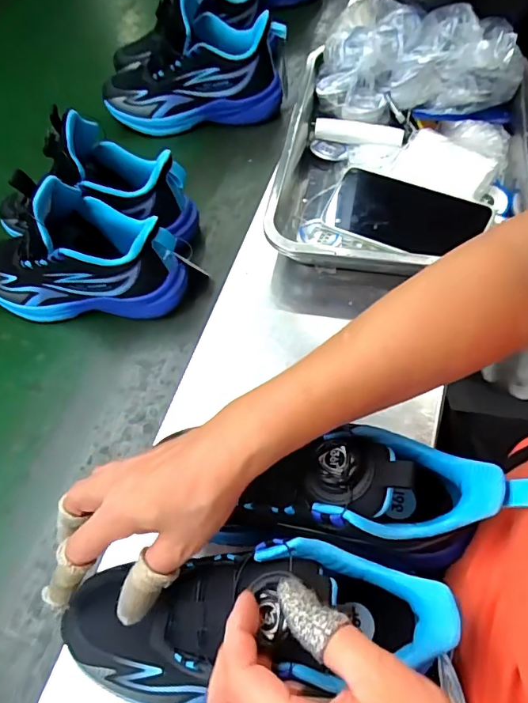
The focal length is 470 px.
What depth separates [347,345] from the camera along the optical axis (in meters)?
0.266

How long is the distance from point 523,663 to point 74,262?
1.476 feet

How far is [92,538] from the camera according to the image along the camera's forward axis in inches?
10.55

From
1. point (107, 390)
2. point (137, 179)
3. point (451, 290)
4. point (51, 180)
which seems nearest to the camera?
point (451, 290)

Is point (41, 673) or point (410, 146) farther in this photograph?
point (410, 146)

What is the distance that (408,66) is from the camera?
544 mm

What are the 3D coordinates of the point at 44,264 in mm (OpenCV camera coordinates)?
(-218, -86, 467)

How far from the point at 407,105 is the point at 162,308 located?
0.382m

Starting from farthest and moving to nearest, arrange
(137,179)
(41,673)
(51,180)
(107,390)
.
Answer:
(137,179)
(107,390)
(51,180)
(41,673)

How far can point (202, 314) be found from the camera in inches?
20.30

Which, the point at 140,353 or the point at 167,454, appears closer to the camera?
the point at 167,454

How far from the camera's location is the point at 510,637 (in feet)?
0.846

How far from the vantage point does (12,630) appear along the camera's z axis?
1.218 ft

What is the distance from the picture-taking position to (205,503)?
0.246 metres

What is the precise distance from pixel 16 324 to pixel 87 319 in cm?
8.5

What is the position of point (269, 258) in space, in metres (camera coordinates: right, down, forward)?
(0.006, -0.100, 0.509)

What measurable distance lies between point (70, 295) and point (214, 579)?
338 millimetres

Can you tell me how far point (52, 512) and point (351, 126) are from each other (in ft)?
1.758

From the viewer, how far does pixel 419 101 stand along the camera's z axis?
56.6 cm

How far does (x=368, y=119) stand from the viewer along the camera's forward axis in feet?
1.894

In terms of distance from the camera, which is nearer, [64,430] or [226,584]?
[226,584]

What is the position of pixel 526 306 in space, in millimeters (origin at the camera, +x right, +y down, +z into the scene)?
(136, -23, 247)

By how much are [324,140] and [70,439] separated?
0.460 meters
